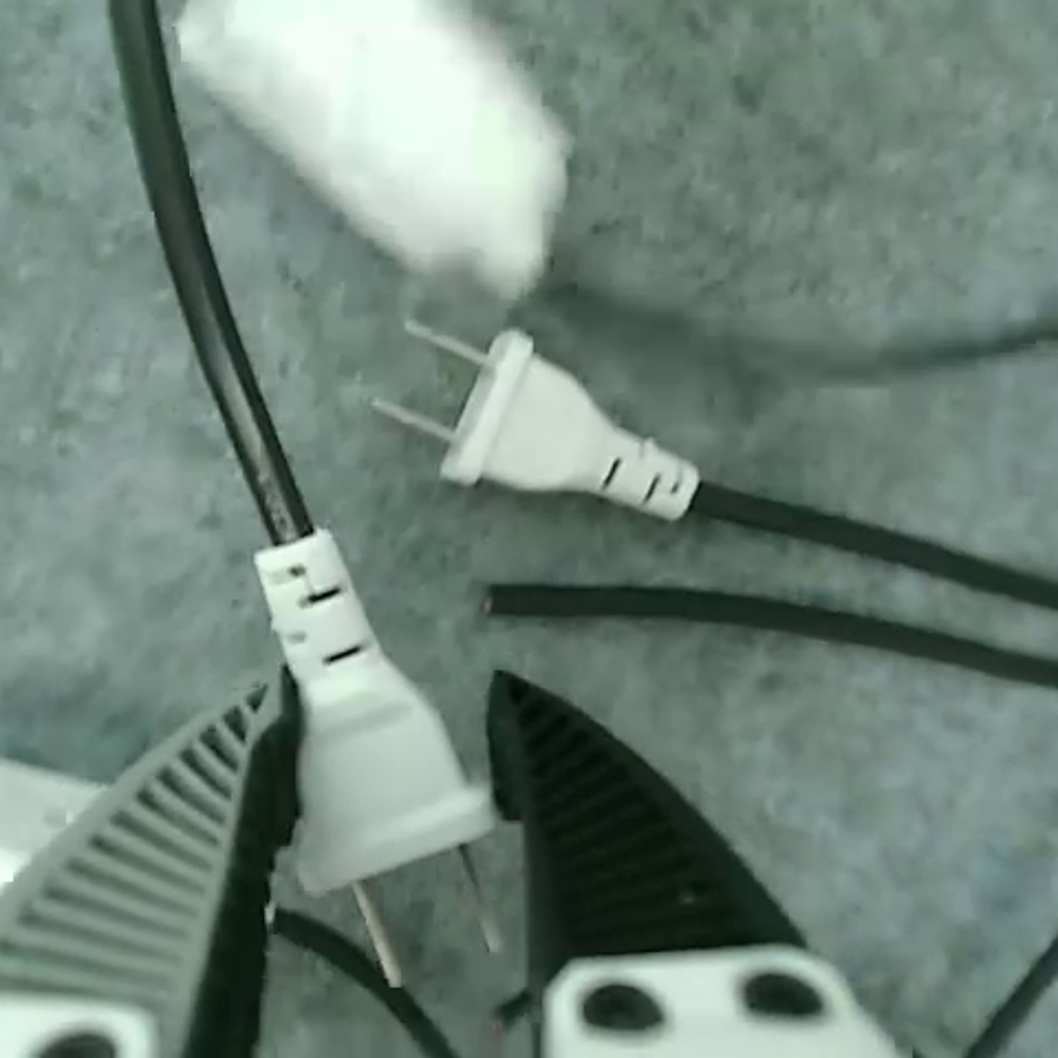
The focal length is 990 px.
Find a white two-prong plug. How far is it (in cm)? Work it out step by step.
Pixel: (532, 435)
Opposite edges: (528, 491), (550, 365)
Apparent size = sqrt((550 - 528)^2 + (491 - 365)^2) = 128 px
Actual size: about 2.0 cm
Depth = focal length * actual size / apparent size = 990 * 2.0 / 128 = 15.5 cm
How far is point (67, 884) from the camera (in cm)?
8.9
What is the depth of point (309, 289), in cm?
15.6
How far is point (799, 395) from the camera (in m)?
0.174
